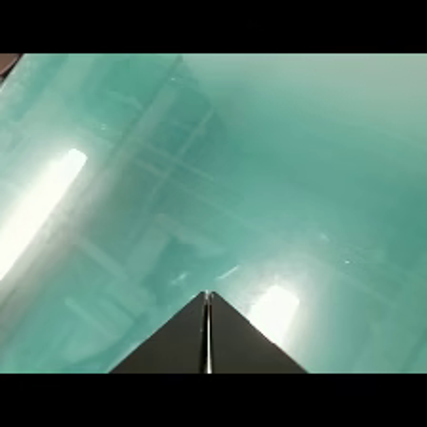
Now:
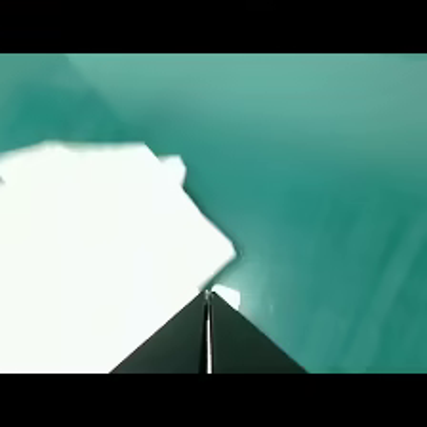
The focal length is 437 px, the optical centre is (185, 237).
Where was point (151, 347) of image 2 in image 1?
on the gripper
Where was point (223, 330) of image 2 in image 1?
on the gripper
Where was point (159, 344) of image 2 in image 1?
on the gripper
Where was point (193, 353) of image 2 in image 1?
on the gripper
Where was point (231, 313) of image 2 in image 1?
on the gripper
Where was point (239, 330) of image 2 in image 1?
on the gripper
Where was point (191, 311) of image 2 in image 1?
on the gripper
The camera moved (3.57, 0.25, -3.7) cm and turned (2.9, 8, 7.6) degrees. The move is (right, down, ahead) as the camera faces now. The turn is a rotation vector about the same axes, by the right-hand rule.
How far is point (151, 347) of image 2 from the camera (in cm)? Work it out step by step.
Same point in image 1: it moves with the camera, so can't triangulate
Estimated depth ≈ 11.8 cm
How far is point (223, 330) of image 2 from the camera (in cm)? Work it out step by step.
Same point in image 1: it moves with the camera, so can't triangulate
Estimated depth ≈ 12.9 cm
